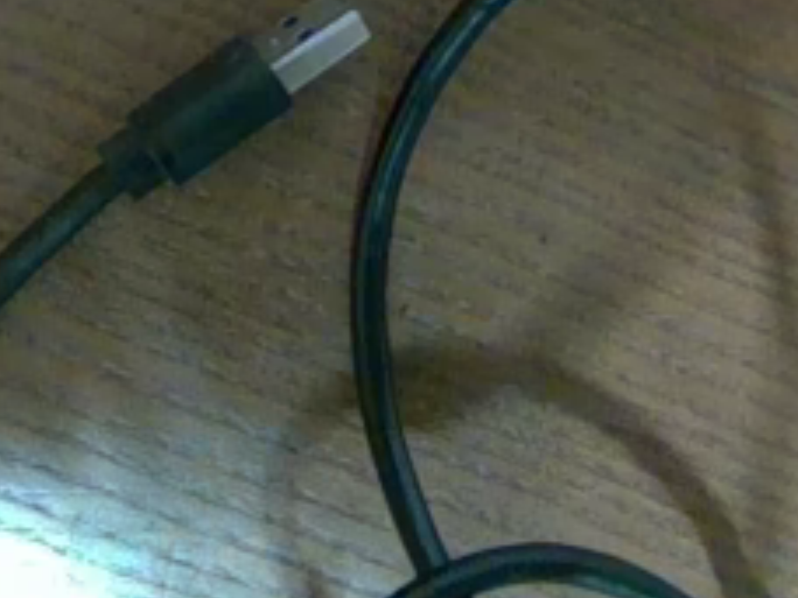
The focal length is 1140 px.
**The small USB plug at (243,85) — how long is it?
(a) 6 cm
(b) 4 cm
(c) 11 cm
(d) 19 cm**
b

